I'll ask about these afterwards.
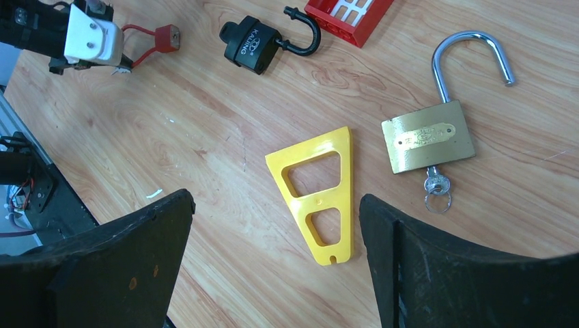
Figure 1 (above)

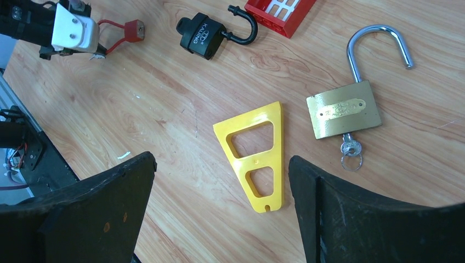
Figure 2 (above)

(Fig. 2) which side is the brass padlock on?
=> Right
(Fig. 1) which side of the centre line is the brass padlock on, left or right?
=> Right
